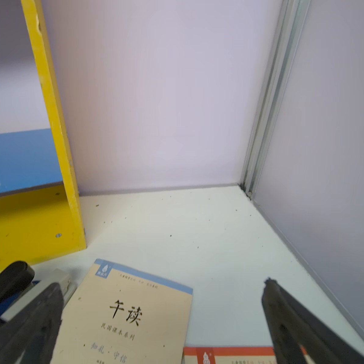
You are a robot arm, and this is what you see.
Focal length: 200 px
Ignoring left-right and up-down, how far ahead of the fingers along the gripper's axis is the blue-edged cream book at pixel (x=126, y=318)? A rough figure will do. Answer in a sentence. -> Counting only the direction the gripper points, the blue-edged cream book at pixel (x=126, y=318) is ahead of the jaw tips by 9 cm.
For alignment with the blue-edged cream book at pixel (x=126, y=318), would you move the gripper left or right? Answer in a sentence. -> Compared with the jaws, the blue-edged cream book at pixel (x=126, y=318) is off to the left.
